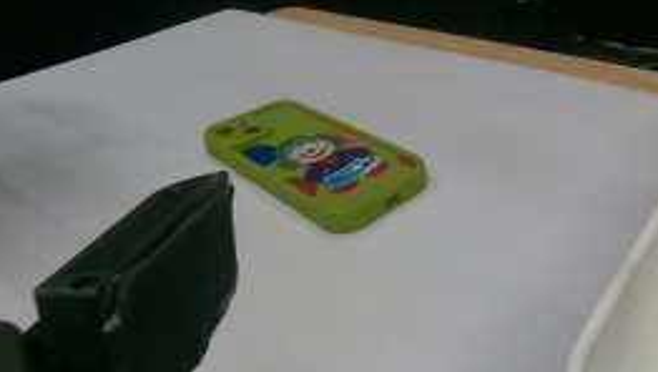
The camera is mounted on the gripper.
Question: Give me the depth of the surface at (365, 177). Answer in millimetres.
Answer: Around 318 mm

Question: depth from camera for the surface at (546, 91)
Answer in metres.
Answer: Around 0.408 m

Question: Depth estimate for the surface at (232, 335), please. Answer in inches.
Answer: Around 9.7 in

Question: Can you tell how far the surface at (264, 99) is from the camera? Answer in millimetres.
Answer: Around 454 mm

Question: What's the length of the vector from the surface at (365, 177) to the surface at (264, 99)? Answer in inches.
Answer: Around 6.6 in

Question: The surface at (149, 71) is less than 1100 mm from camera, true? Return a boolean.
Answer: True

